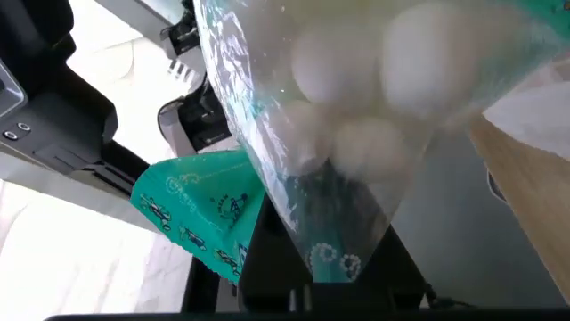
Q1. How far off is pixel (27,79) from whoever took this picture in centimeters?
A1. 20.4 centimeters

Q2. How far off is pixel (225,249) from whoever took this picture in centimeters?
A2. 10.7 centimeters

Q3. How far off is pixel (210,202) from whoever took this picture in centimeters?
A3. 10.4 centimeters

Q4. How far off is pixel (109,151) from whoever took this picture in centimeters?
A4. 27.5 centimeters

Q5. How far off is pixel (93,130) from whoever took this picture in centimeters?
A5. 24.5 centimeters

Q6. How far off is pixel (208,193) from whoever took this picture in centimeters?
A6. 10.4 centimeters

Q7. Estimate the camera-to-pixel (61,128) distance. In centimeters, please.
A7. 23.3 centimeters

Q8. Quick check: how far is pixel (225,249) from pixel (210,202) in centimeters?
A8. 1.8 centimeters

